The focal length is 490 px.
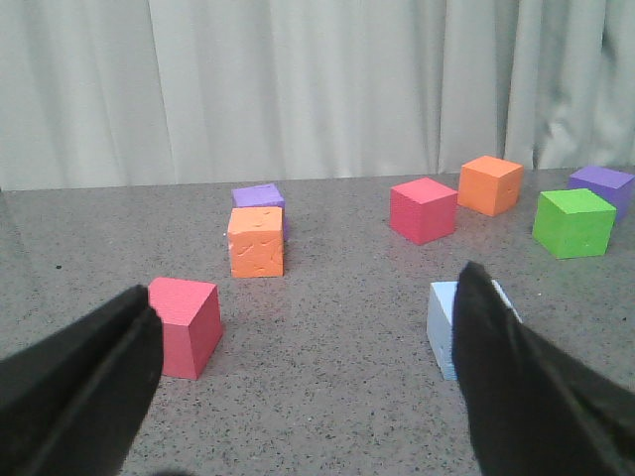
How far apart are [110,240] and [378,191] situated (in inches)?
15.73

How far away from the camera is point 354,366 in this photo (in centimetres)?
43.8

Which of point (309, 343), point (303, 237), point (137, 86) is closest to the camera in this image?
point (309, 343)

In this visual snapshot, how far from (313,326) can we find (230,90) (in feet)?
1.430

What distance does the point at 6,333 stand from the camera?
0.497 meters

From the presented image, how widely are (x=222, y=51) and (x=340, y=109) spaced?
0.202 m

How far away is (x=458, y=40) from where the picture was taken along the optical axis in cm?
71.6

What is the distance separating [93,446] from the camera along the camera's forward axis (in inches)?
3.13

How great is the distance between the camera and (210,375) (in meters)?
0.436

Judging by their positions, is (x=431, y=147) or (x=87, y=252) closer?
(x=87, y=252)

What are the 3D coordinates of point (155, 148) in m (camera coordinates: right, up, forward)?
(-0.268, 0.112, 0.803)

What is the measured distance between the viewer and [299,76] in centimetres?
76.3

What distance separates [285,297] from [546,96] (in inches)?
22.09

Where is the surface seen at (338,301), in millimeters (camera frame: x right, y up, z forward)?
(22, -92, 523)

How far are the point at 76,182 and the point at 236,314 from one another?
483mm

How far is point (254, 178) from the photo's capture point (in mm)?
834

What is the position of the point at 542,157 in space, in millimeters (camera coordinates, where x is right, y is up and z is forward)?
(383, 101, 838)

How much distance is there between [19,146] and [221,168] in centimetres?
32.9

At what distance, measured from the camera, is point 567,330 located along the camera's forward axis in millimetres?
471

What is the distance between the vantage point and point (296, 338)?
0.475 m

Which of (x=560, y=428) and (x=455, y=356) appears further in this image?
(x=455, y=356)

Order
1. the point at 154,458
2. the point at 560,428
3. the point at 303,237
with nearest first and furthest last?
the point at 560,428 < the point at 154,458 < the point at 303,237
